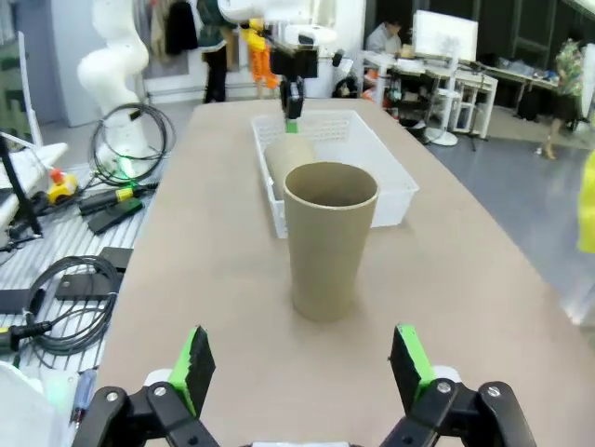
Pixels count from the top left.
> To pick up the taupe cup at pixel [321, 275], how wide is it across?
Roughly 6.9cm.
> The basket is how far from the camera?
67.0cm or so.
> Can you estimate how long the taupe cup at pixel [321, 275] is?
It measures roughly 16.6cm.
